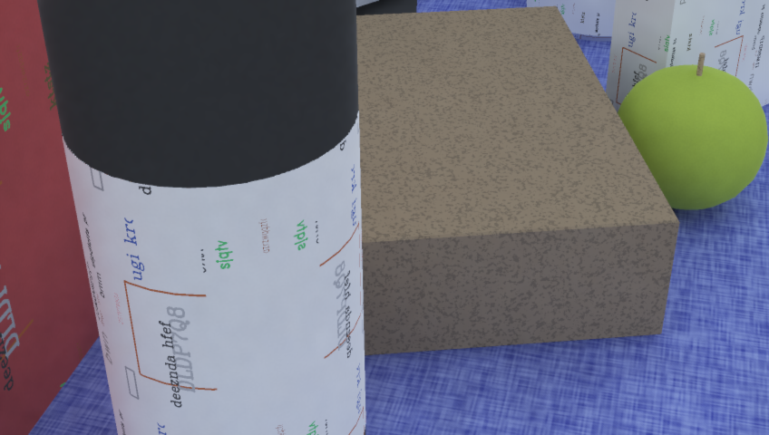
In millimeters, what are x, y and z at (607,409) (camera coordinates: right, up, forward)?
(81, -70, 418)

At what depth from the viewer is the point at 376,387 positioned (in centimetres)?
42.9

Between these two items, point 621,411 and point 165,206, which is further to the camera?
point 621,411

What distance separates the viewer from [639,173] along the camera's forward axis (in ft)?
1.47

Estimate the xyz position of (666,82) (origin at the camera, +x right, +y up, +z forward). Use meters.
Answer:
(0.124, 0.060, 0.503)

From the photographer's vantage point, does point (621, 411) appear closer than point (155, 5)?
No

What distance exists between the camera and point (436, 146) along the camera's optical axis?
467 mm

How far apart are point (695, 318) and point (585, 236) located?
0.244 feet

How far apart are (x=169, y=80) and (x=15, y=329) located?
17.5 cm

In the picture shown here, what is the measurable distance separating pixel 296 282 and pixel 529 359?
17.6 cm

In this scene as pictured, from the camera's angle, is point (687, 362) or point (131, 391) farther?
point (687, 362)

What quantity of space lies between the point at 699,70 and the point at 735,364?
0.14 meters

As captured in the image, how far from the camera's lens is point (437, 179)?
1.461 ft

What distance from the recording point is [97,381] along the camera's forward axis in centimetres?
43.3

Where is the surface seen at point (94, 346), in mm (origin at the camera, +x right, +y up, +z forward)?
(-114, -51, 450)

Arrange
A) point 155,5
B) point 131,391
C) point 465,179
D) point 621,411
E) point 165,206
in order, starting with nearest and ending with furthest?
point 155,5, point 165,206, point 131,391, point 621,411, point 465,179

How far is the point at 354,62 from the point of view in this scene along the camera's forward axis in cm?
28.1

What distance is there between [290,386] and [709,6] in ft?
1.08

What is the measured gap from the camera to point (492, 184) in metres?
0.44

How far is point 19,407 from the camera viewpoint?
0.40 metres

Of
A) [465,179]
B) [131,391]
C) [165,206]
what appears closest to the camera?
[165,206]

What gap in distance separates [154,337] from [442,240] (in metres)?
0.15

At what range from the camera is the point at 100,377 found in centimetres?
43.5
